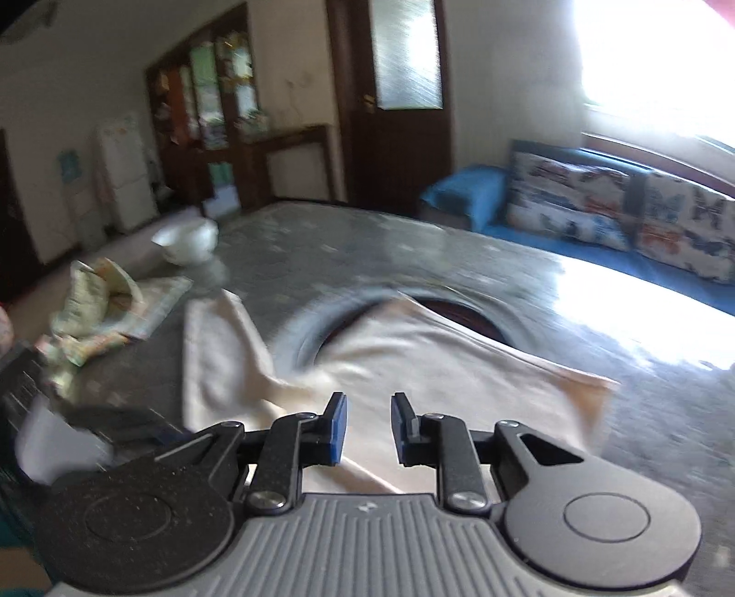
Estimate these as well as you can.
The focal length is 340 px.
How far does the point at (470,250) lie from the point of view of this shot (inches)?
Roughly 17.6in from the viewpoint.
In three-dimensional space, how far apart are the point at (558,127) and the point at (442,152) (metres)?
0.814m or so.
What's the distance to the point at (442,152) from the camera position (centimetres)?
202.2cm.
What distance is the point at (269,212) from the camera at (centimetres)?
I'd say 61.5cm.
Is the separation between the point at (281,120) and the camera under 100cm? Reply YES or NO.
NO
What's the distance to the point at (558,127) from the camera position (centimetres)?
141.4cm from the camera.
